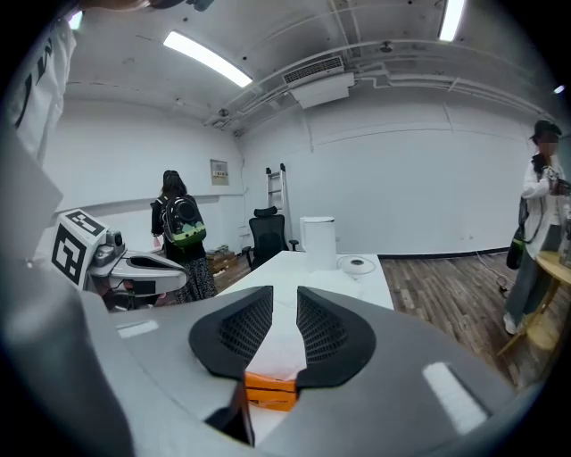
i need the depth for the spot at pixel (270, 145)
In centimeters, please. 251.2 centimeters from the camera.
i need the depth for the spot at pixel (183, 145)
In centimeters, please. 177.8 centimeters from the camera.
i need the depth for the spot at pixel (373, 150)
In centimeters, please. 167.4 centimeters from the camera.
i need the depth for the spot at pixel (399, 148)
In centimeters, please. 147.1 centimeters from the camera.
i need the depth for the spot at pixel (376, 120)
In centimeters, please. 153.4 centimeters from the camera.
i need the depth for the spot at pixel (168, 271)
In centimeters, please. 14.4 centimeters from the camera.
